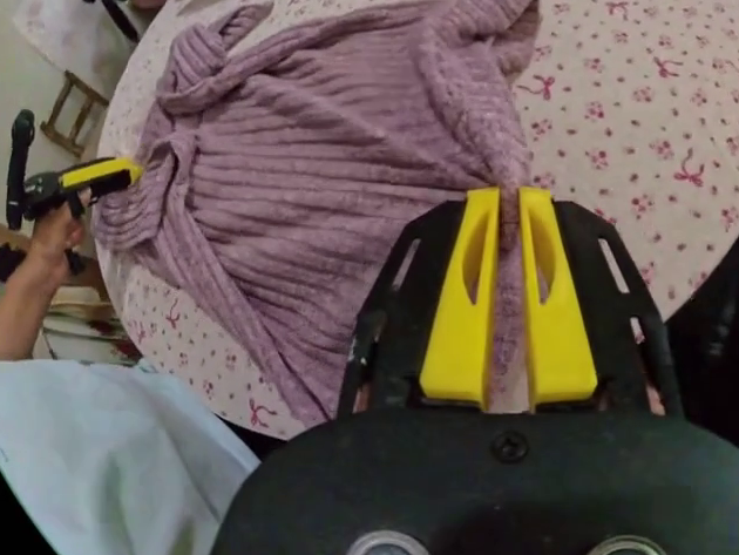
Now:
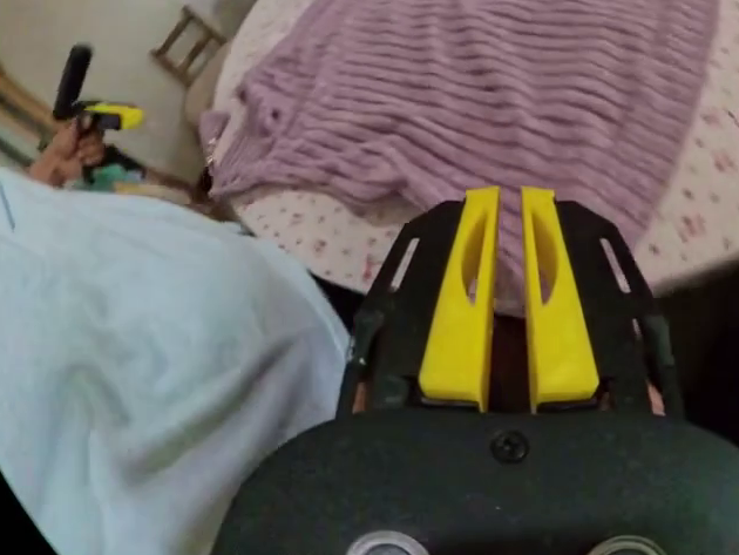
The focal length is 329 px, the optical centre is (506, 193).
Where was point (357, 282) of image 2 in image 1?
[253, 420]
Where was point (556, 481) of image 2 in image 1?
on the gripper
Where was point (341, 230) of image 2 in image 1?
[226, 371]
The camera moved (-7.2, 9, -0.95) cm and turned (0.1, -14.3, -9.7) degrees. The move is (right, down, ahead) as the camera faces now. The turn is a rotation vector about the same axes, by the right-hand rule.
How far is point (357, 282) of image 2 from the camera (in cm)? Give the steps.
Match in image 1: (253, 420)
Lens distortion: too large to triangulate
Estimated depth ≈ 26.1 cm
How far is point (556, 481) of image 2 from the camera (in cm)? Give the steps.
Match in image 1: it moves with the camera, so can't triangulate
Estimated depth ≈ 4.0 cm
